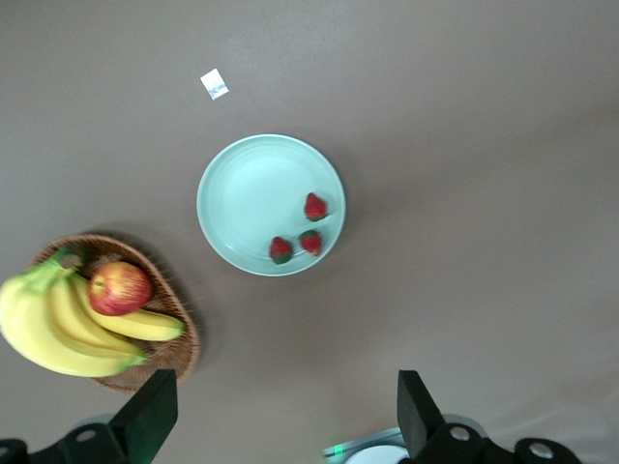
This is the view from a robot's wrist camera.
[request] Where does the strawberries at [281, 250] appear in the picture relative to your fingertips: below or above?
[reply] Above.
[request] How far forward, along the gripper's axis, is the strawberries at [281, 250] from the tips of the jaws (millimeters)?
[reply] 359 mm.
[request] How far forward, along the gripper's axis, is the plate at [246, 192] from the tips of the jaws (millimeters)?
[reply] 359 mm.
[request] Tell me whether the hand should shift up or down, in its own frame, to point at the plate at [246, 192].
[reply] Up.
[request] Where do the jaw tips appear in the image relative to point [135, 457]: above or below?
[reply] Above.
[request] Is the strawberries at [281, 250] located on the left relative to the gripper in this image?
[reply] Yes.
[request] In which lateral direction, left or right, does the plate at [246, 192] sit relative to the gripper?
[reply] Left.
